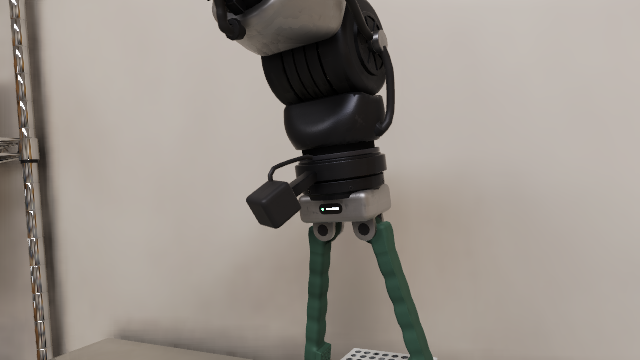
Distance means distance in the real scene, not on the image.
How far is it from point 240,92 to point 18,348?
0.754 m

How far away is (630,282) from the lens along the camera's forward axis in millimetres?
397

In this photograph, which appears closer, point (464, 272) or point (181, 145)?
point (464, 272)

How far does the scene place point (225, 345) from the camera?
25.10 inches

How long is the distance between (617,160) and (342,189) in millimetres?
261

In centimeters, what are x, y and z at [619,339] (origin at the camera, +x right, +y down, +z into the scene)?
(26.7, 14.2, 40.2)

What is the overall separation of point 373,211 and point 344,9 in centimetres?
13.8

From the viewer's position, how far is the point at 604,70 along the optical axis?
0.401 meters

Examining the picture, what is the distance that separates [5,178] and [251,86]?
65.3 cm

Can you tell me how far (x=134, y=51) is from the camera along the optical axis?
0.713 meters

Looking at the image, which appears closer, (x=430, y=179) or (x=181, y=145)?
(x=430, y=179)

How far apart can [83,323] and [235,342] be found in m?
0.354

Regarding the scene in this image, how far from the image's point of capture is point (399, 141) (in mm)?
499

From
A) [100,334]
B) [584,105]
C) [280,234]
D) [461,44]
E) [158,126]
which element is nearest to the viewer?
[584,105]

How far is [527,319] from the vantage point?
44.0 cm

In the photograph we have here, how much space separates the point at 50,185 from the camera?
843 millimetres

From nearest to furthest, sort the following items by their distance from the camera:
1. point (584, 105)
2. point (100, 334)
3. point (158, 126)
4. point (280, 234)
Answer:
point (584, 105) → point (280, 234) → point (158, 126) → point (100, 334)

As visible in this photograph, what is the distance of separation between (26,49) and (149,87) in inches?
12.47

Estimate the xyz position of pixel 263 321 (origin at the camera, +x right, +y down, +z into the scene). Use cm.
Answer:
(-7.5, 18.9, 60.2)

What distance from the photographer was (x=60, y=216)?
83.0 cm

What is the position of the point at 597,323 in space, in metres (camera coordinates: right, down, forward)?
(0.252, 0.130, 0.410)

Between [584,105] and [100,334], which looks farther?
[100,334]

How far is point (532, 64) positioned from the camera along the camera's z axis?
0.430 meters
